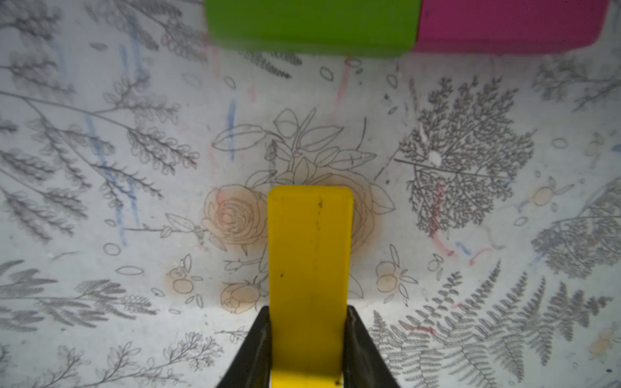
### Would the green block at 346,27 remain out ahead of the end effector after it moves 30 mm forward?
no

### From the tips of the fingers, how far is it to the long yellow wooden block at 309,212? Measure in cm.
~4.9 cm

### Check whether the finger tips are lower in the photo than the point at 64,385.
no

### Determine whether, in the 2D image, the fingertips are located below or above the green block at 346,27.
below

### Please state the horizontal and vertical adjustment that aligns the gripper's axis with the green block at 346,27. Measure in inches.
right by 0.4 in, up by 3.9 in

